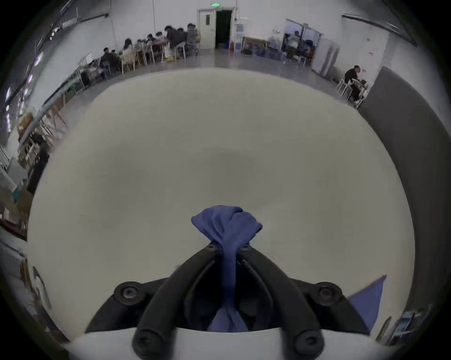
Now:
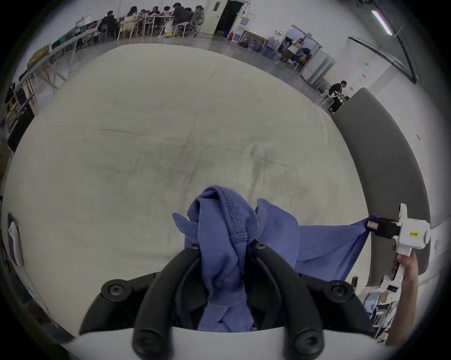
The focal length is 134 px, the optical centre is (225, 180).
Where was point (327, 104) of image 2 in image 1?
[346, 94]
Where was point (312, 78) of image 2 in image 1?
[324, 70]
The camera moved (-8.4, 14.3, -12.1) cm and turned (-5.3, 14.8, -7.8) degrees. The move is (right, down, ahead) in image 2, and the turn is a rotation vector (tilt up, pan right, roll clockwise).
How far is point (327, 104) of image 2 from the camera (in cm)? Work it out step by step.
In image 1: (346, 94)
Lens distortion: too large to triangulate
Estimated depth: about 322.7 cm
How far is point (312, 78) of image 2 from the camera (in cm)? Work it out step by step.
In image 1: (324, 70)
Lens distortion: too large to triangulate
Estimated depth: about 375.5 cm
